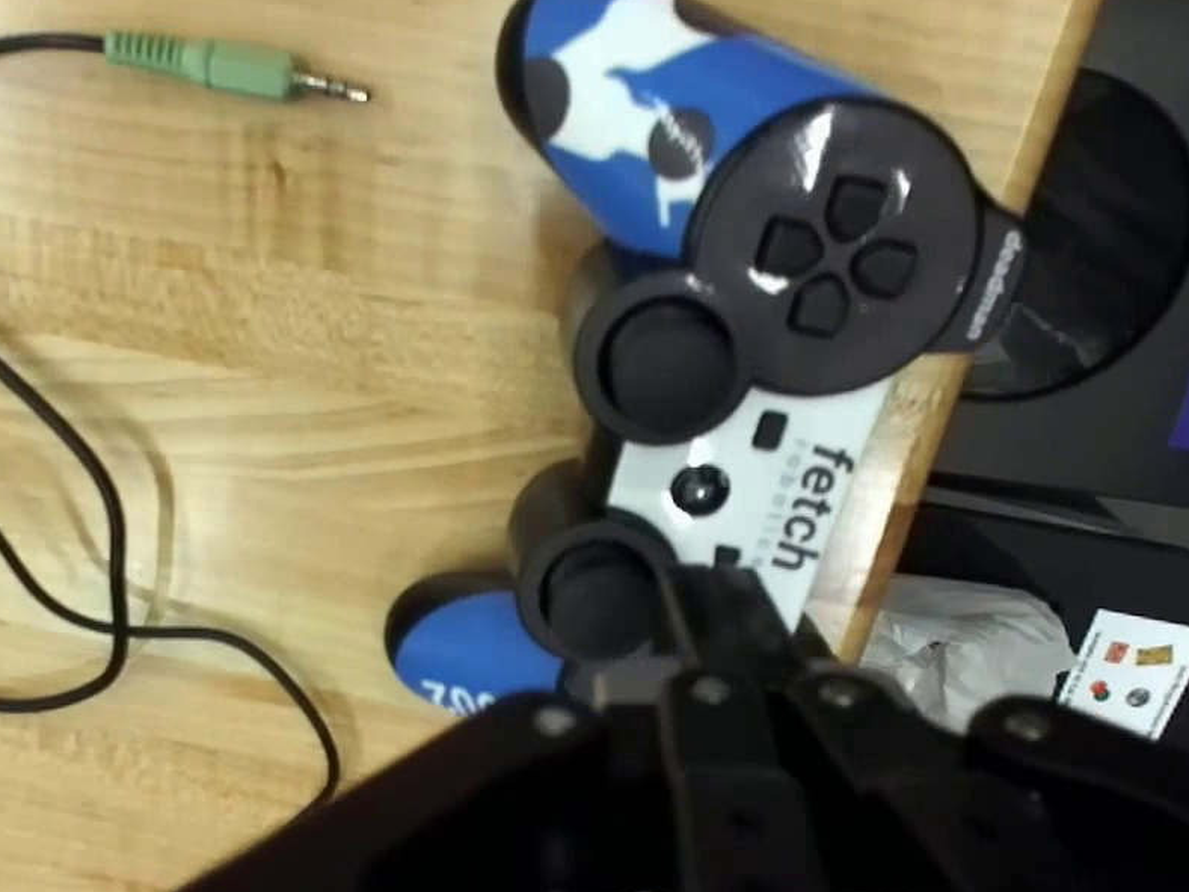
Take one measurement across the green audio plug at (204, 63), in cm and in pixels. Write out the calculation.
Physical span ≈ 5.1 cm
Endpoints: (101, 46), (368, 90)
Apparent span = √((368 - 101)² + (90 - 46)²) = 271 px
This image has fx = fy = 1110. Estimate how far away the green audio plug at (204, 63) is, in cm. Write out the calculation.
Depth = focal length × physical span / apparent span = 1110 × 5.1 / 271 = 20.9 cm
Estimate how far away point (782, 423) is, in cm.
19.5
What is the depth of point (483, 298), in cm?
23.1
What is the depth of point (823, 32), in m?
0.202
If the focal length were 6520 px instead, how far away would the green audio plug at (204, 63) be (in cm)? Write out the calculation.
Depth = focal length × physical span / apparent span = 6520 × 5.1 / 271 = 122.7 cm
